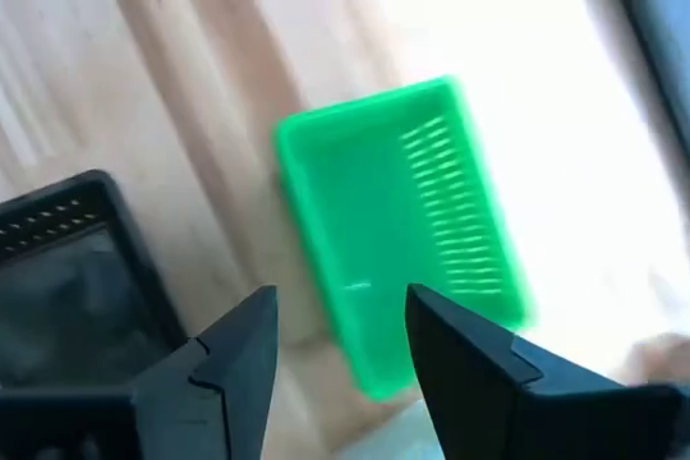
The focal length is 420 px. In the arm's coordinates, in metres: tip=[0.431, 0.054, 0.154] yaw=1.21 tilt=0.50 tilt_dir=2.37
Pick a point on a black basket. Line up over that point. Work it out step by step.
Black basket: at (32, 307)
Going straight down, the gripper lands at: (269, 284)
Gap right in the image ≈ -0.134 m
Gap up in the image ≈ -0.012 m
Image right, in the arm's axes = (cos(yaw), sin(yaw)) = (cos(1.21), sin(1.21)) = (0.353, 0.936)
Image up, in the arm's axes = (-sin(yaw), cos(yaw)) = (-0.936, 0.353)
Move = gap right × image right + gap up × image up = -0.134 × (0.353, 0.936) + (-0.012) × (-0.936, 0.353) = (-0.036, -0.130) m
Target = tip + move = (0.431, 0.054) + (-0.036, -0.130) = (0.395, -0.076) m
Distance to move = √((-0.036)² + (-0.130)²) = 0.135 m
Lined up to begin with (within 0.02 m)? 0.135 ≥ 0.02, so no
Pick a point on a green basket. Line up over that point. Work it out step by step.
Green basket: at (400, 224)
Going straight down, the gripper lands at: (269, 284)
Gap right in the image ≈ 0.093 m
Gap up in the image ≈ 0.042 m
Image right, in the arm's axes = (cos(yaw), sin(yaw)) = (cos(1.21), sin(1.21)) = (0.353, 0.936)
Image up, in the arm's axes = (-sin(yaw), cos(yaw)) = (-0.936, 0.353)
Move = gap right × image right + gap up × image up = 0.093 × (0.353, 0.936) + 0.042 × (-0.936, 0.353) = (-0.006, 0.102) m
Target = tip + move = (0.431, 0.054) + (-0.006, 0.102) = (0.425, 0.156) m
Distance to move = √((-0.006)² + 0.102²) = 0.102 m
Lined up to begin with (within 0.02 m)? 0.102 ≥ 0.02, so no
